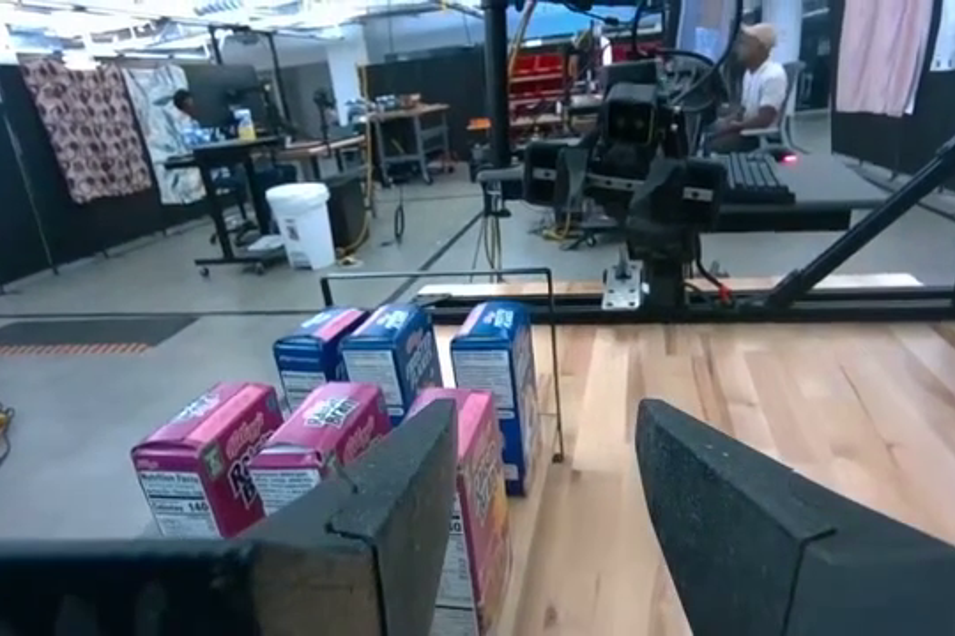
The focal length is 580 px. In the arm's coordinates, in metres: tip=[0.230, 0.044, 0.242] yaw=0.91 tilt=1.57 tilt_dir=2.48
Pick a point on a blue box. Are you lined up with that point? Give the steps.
Blue box: pixel (494, 352)
Spot straight below the gripper: below the picture
Gap right in the picture ≈ -0.023 m
Gap up in the picture ≈ 0.241 m
Picture right, in the arm's axes = (cos(yaw), sin(yaw)) = (cos(0.91), sin(0.91)) = (0.614, 0.790)
Picture up, in the arm's axes = (-sin(yaw), cos(yaw)) = (-0.790, 0.614)
Move = gap right × picture right + gap up × picture up = -0.023 × (0.614, 0.790) + 0.241 × (-0.790, 0.614) = (-0.205, 0.130) m
Goal = tip + move = (0.230, 0.044) + (-0.205, 0.130) = (0.025, 0.174) m
Length of the move = √((-0.205)² + 0.130²) = 0.243 m
Lined up (within 0.02 m)? 0.243 ≥ 0.02, so no
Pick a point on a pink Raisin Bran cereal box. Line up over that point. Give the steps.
Pink Raisin Bran cereal box: pixel (478, 555)
Spot straight below the gripper: below the picture
Gap right in the picture ≈ -0.034 m
Gap up in the picture ≈ 0.123 m
Picture right, in the arm's axes = (cos(yaw), sin(yaw)) = (cos(0.91), sin(0.91)) = (0.614, 0.790)
Picture up, in the arm's axes = (-sin(yaw), cos(yaw)) = (-0.790, 0.614)
Move = gap right × picture right + gap up × picture up = -0.034 × (0.614, 0.790) + 0.123 × (-0.790, 0.614) = (-0.118, 0.049) m
Goal = tip + move = (0.230, 0.044) + (-0.118, 0.049) = (0.112, 0.093) m
Length of the move = √((-0.118)² + 0.049²) = 0.128 m
Lined up already (within 0.02 m)? 0.128 ≥ 0.02, so no
